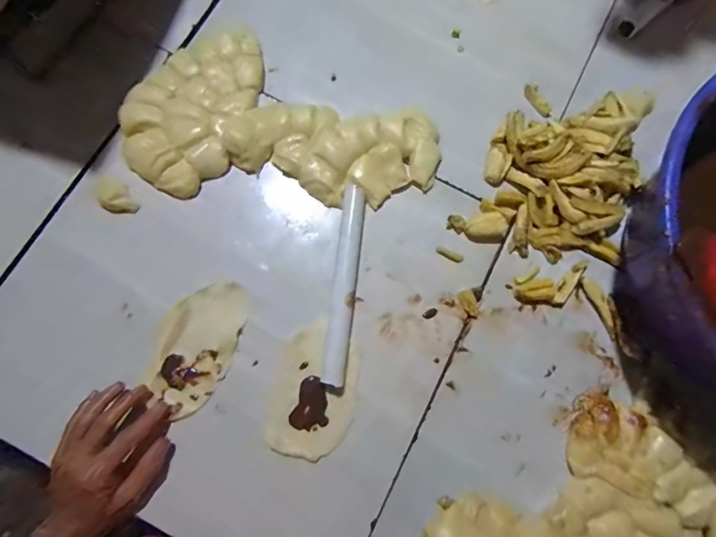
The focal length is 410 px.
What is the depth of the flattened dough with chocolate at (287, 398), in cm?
45.8
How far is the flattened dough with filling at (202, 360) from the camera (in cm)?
46.2
